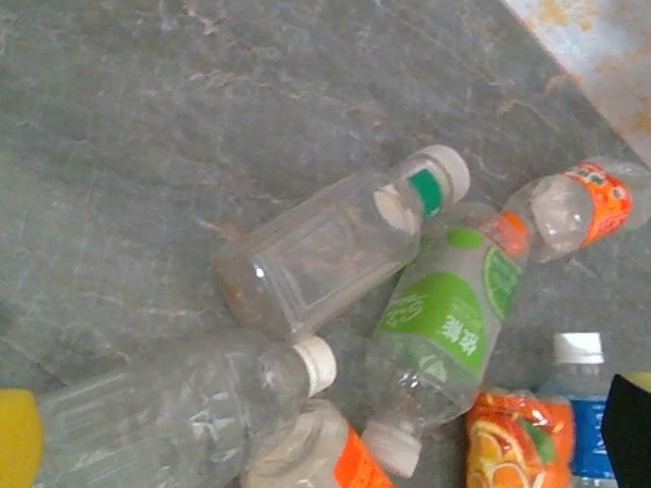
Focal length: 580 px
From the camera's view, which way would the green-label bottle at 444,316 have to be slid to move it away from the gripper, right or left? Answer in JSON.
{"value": "right"}

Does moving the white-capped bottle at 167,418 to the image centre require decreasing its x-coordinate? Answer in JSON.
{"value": "no"}

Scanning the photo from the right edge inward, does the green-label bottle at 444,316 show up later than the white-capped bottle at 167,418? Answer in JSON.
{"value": "no"}

